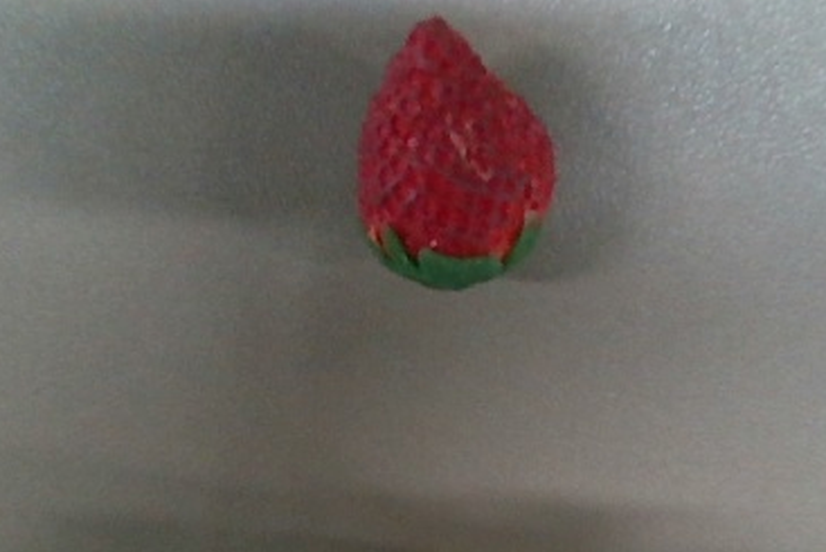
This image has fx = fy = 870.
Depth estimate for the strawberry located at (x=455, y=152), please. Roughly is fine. 13cm.
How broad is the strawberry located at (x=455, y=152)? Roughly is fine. 3cm.
